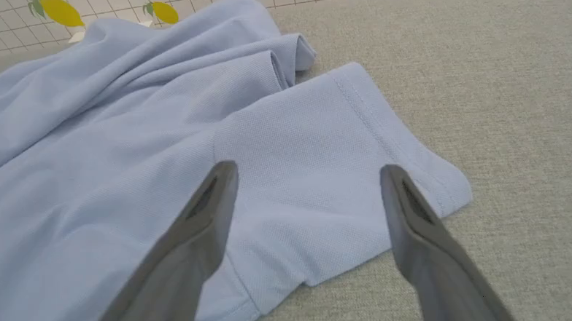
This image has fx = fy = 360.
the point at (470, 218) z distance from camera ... 17.7 centimetres
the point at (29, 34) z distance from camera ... 92.8 centimetres
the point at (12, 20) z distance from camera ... 89.2 centimetres
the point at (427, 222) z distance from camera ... 8.6 centimetres
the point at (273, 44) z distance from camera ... 24.6 centimetres
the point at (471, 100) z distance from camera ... 22.7 centimetres
